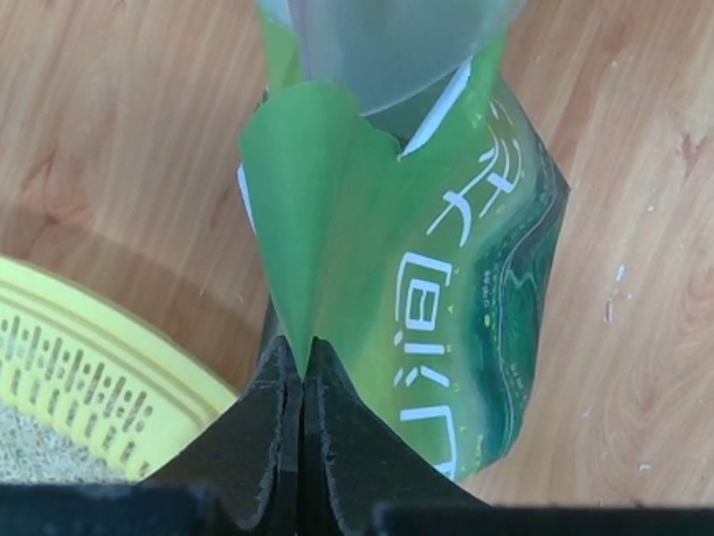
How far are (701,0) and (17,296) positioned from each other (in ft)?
1.304

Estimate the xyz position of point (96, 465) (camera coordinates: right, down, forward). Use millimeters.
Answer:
(-164, 124, 437)

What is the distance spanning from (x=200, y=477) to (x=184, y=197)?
38.3cm

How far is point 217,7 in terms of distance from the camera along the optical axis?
1.440 feet

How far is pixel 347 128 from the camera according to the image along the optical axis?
0.488 feet

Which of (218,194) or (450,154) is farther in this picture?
(218,194)

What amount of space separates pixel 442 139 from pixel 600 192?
23.3 centimetres

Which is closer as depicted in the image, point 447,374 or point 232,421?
point 232,421

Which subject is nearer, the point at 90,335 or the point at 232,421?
the point at 232,421

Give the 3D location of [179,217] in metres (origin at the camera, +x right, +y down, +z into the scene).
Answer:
(-0.112, -0.032, 0.443)

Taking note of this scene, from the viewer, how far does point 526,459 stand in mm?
411

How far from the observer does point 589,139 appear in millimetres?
406

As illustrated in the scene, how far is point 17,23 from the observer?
1.511 ft

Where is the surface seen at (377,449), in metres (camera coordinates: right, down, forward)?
(0.002, 0.023, 0.089)

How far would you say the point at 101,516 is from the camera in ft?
0.106

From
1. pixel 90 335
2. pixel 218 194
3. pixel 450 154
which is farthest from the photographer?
pixel 218 194

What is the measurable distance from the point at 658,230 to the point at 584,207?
0.134 ft

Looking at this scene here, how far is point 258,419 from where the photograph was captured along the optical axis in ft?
0.320

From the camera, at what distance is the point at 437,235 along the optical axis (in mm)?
227

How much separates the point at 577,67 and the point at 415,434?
26.8cm

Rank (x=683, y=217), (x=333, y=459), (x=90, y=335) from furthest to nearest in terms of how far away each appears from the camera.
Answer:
(x=683, y=217) → (x=90, y=335) → (x=333, y=459)

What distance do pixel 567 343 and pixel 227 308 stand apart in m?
0.201

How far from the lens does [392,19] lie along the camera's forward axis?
17.6 cm
